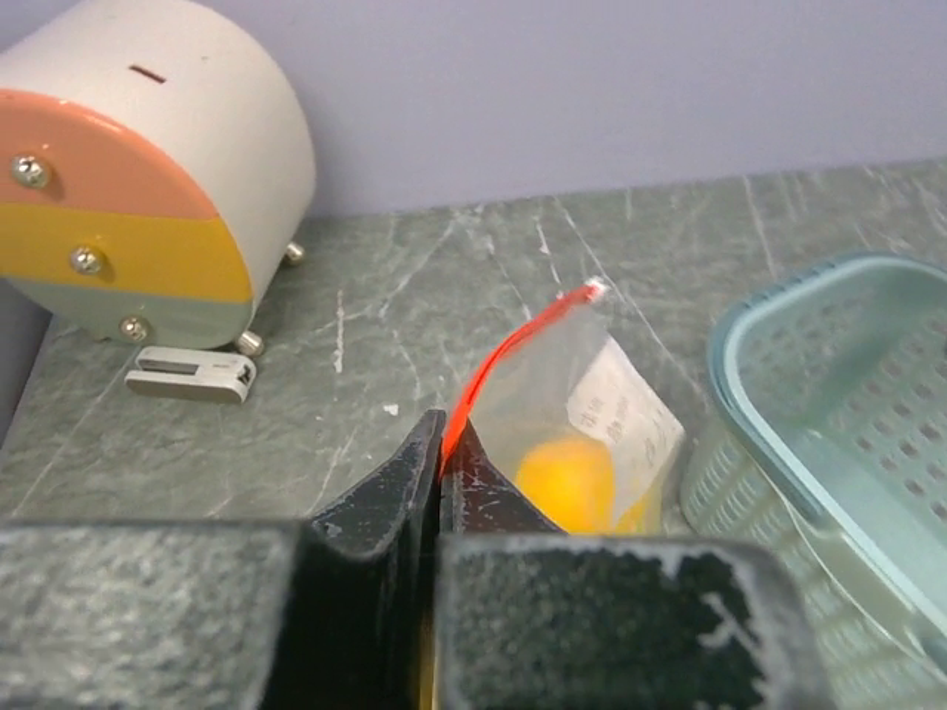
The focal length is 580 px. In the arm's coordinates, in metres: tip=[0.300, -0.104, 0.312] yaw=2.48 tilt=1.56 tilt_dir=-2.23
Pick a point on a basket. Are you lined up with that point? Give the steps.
Basket: pixel (758, 484)
Going straight down, the gripper lands at: (468, 676)
Gap right in the picture ≈ 0.160 m
Gap up in the picture ≈ 0.073 m
Picture right, in the arm's axes = (cos(yaw), sin(yaw)) = (cos(2.48), sin(2.48)) = (-0.789, 0.614)
Picture up, in the arm's axes = (-sin(yaw), cos(yaw)) = (-0.614, -0.789)
Move = gap right × picture right + gap up × picture up = 0.160 × (-0.789, 0.614) + 0.073 × (-0.614, -0.789) = (-0.171, 0.041) m
Goal = tip + move = (0.300, -0.104) + (-0.171, 0.041) = (0.129, -0.063) m
Distance to move = √((-0.171)² + 0.041²) = 0.176 m
Lined up (within 0.02 m)? 0.176 ≥ 0.02, so no
